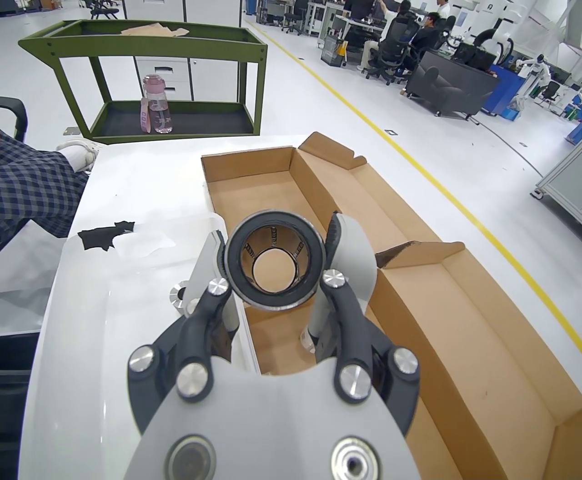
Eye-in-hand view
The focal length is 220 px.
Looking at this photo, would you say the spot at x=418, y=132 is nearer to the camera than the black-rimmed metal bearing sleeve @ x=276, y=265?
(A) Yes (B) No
(B) No
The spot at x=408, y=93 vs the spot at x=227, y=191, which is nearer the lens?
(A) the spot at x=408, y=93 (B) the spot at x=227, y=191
(B) the spot at x=227, y=191
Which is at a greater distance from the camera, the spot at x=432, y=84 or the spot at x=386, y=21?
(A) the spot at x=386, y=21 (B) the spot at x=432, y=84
(A) the spot at x=386, y=21
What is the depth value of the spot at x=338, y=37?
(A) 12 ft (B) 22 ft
(A) 12 ft
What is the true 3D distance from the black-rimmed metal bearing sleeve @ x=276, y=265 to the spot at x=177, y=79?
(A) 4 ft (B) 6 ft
(B) 6 ft
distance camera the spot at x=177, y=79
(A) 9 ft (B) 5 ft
(B) 5 ft
